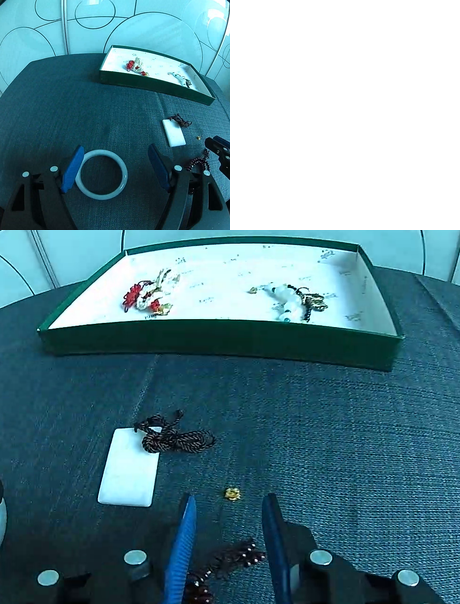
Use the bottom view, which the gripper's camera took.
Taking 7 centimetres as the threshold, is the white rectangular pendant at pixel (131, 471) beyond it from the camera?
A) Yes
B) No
A
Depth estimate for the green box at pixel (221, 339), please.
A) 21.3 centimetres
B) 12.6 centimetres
A
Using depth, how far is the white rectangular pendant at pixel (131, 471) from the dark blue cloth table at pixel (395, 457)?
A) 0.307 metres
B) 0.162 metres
B
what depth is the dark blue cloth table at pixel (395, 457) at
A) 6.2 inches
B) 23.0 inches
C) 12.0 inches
A
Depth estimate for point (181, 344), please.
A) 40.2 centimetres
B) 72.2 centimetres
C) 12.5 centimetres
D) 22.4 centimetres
D
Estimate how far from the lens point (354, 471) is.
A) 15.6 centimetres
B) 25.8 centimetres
A
